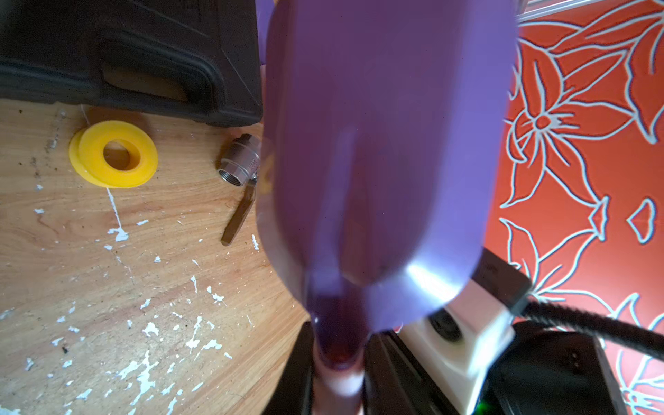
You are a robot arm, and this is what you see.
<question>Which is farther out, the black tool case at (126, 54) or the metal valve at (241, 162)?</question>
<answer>The metal valve.</answer>
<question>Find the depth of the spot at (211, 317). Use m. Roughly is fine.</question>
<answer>0.32 metres.</answer>
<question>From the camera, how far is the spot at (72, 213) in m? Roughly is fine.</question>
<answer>0.21 metres.</answer>
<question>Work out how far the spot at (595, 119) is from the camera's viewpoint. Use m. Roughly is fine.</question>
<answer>0.49 metres.</answer>
